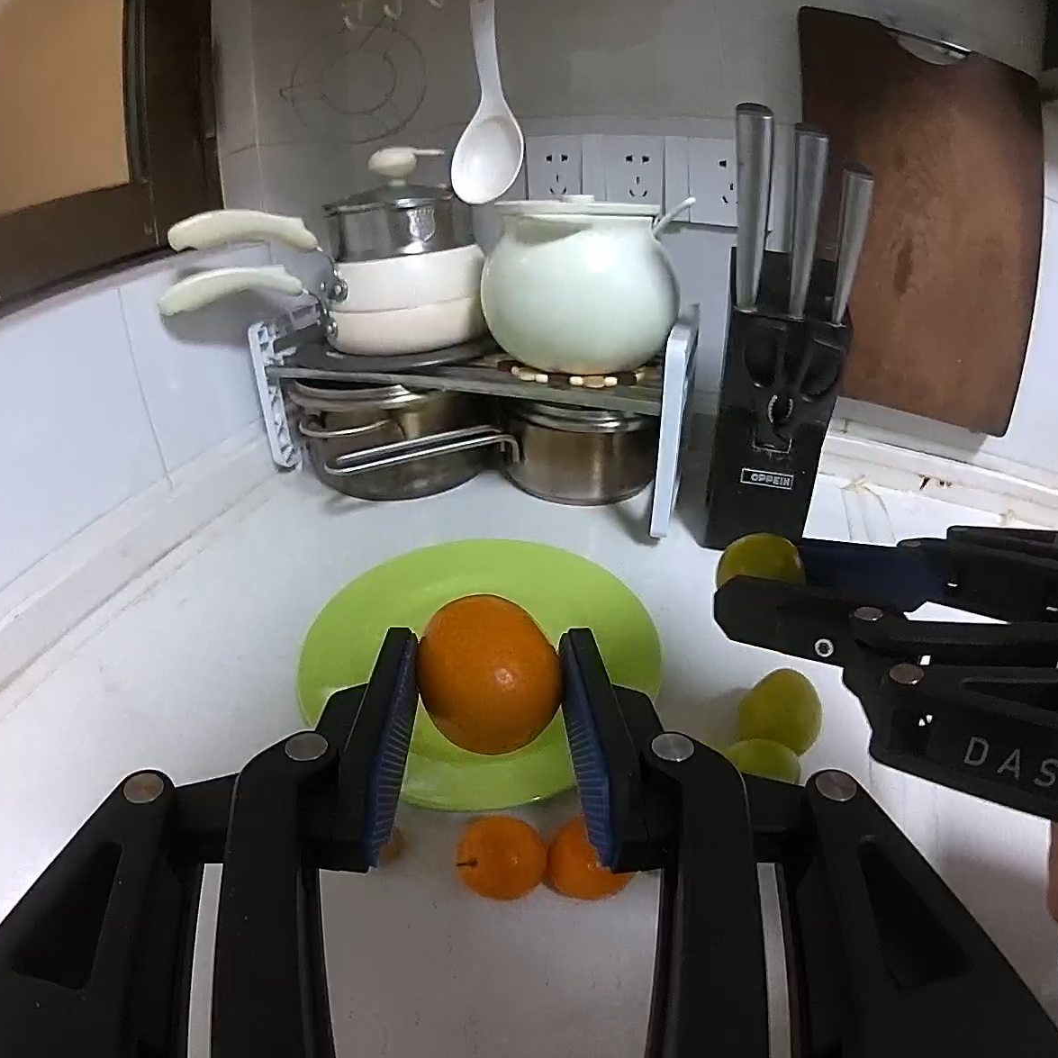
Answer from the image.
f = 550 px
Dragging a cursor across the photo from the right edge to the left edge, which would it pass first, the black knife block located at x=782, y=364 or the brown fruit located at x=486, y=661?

The black knife block

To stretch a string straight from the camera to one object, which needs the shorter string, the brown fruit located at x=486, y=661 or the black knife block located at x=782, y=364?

The brown fruit

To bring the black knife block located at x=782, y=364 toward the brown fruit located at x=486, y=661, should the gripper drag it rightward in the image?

No

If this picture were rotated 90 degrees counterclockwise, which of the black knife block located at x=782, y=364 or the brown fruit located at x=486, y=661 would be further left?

The black knife block

